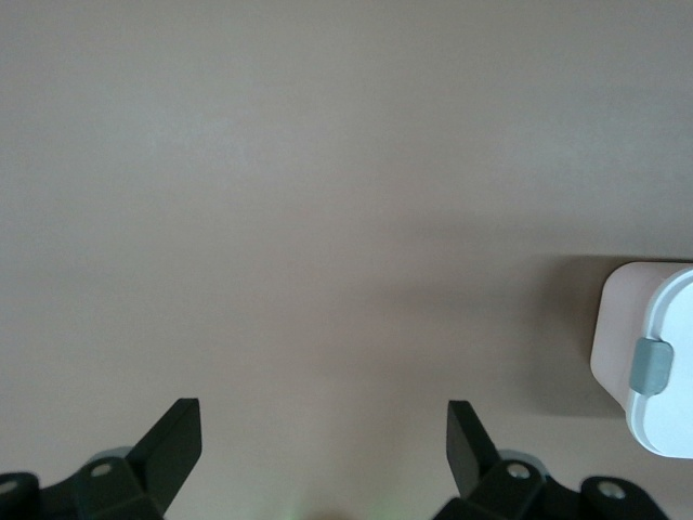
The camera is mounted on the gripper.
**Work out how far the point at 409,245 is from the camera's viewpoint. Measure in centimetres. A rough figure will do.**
60 cm.

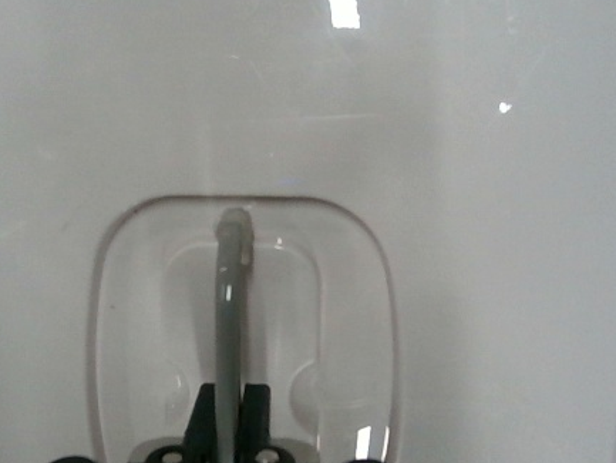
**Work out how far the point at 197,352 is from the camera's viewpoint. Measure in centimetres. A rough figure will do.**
17 cm.

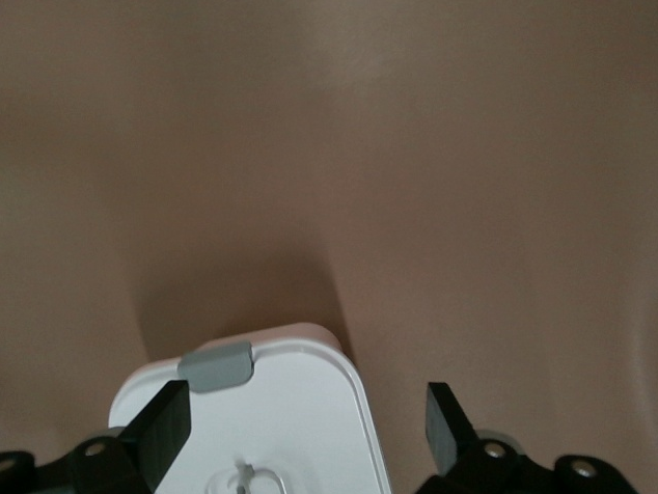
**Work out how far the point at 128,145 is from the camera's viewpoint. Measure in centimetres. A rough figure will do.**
48 cm.

